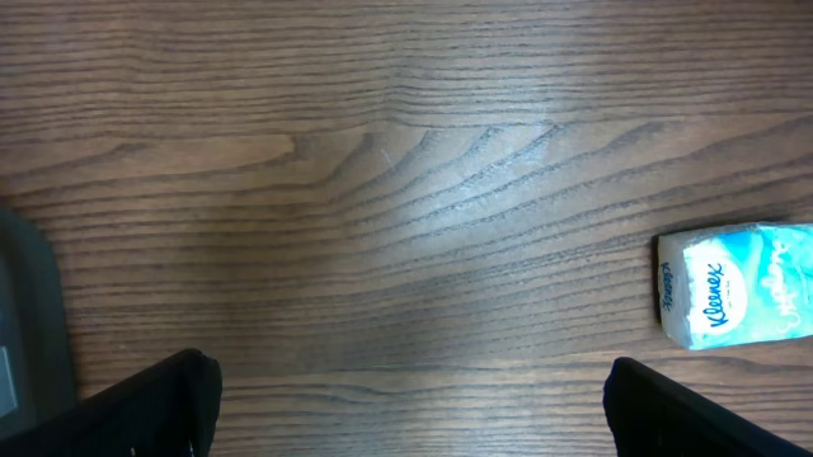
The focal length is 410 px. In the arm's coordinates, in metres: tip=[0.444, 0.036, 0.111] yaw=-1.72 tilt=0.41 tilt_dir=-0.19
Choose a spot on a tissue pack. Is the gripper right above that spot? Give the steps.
Tissue pack: pixel (734, 268)
Going straight down, the gripper lands at: (401, 284)
Error right in the picture ≈ 0.151 m
Error up in the picture ≈ 0.015 m
Picture right, in the arm's axes = (cos(yaw), sin(yaw)) = (cos(-1.72), sin(-1.72)) = (-0.149, -0.989)
Picture up, in the arm's axes = (-sin(yaw), cos(yaw)) = (0.989, -0.149)
Move = error right × picture right + error up × picture up = 0.151 × (-0.149, -0.989) + 0.015 × (0.989, -0.149) = (-0.008, -0.152) m
New position = tip + move = (0.444, 0.036) + (-0.008, -0.152) = (0.436, -0.116) m
Length of the move = √((-0.008)² + (-0.152)²) = 0.152 m
Lined up (within 0.02 m)? 0.152 ≥ 0.02, so no
